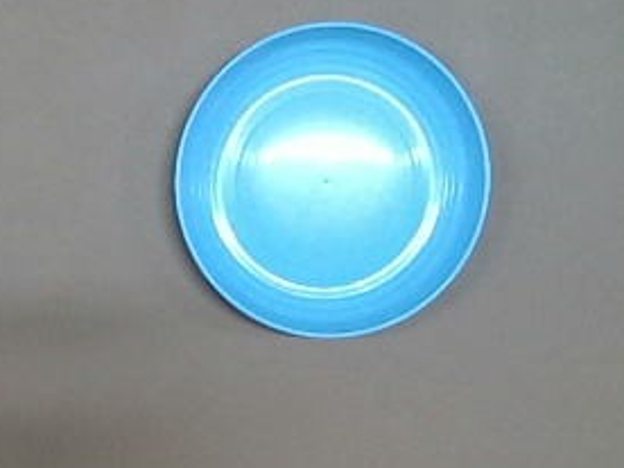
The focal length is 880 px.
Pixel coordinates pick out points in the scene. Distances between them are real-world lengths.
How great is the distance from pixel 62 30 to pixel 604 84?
0.352 meters

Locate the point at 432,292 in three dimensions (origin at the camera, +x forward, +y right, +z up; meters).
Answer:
(0.575, 0.074, -0.038)

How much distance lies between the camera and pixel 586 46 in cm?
60.9

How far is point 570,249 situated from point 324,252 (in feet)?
0.534

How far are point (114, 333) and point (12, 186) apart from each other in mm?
118

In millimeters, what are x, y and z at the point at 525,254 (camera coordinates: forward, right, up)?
(609, 137, -15)

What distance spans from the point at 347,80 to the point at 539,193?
0.147m

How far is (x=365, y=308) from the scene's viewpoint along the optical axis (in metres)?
0.580

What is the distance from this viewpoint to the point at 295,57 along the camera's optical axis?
569 mm

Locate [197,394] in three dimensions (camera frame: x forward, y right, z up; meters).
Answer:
(0.579, -0.077, -0.108)

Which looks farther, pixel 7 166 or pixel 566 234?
pixel 566 234

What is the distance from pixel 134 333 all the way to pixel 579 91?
32.9 centimetres

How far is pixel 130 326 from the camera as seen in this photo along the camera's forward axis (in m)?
0.570

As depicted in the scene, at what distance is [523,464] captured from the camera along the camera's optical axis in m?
0.615

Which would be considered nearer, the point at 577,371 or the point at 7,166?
the point at 7,166

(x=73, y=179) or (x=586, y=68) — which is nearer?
(x=73, y=179)

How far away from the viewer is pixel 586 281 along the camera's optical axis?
0.616 meters

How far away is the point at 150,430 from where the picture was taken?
1.887ft

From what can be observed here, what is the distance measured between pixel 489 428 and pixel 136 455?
0.238 meters

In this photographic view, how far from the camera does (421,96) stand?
1.914 ft

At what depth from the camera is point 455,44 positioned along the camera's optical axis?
59.6 centimetres
